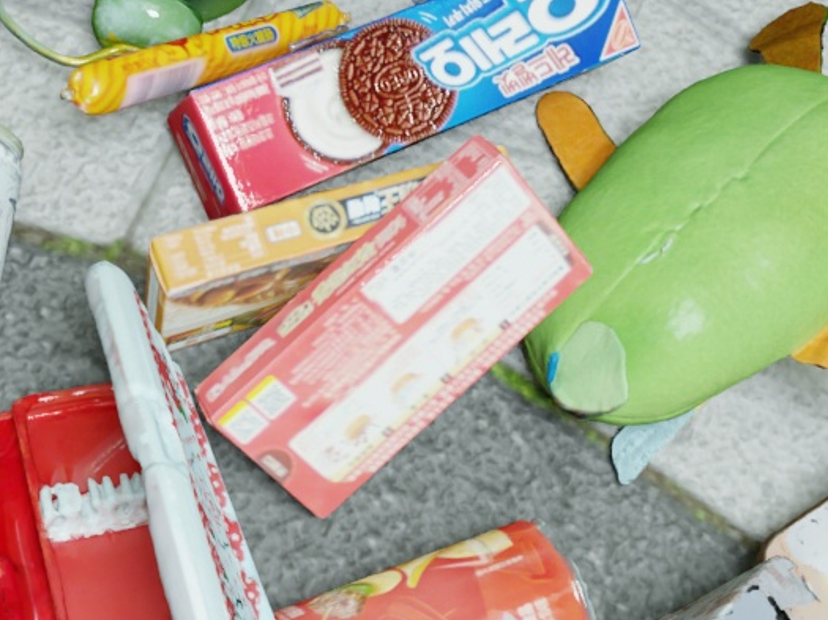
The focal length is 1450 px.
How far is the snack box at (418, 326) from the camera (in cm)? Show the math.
Edges: (250, 458), (538, 198)
Actual span: about 15.4 cm
Span in the image = sqrt((538 - 250)^2 + (458 - 198)^2) = 388 px
Depth = focal length * actual span / span in the image = 1450 * 15.4 / 388 = 57.6 cm
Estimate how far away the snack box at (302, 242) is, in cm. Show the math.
Edges: (147, 251), (437, 168)
Actual span: about 12.5 cm
Span in the image = sqrt((437 - 147)^2 + (251 - 168)^2) = 302 px
Depth = focal length * actual span / span in the image = 1450 * 12.5 / 302 = 60.0 cm
